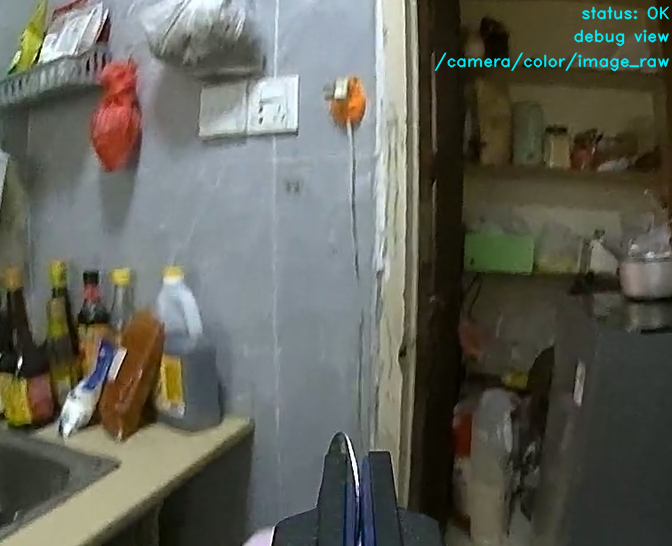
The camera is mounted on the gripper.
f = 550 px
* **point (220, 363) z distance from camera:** 88.7 centimeters
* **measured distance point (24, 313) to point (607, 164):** 188.0 centimeters
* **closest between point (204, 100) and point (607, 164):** point (204, 100)
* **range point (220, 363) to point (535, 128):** 153.6 centimeters
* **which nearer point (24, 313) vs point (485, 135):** point (24, 313)
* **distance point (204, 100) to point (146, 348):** 40.5 centimeters
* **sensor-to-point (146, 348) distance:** 79.5 centimeters
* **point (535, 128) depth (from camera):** 189.2 centimeters
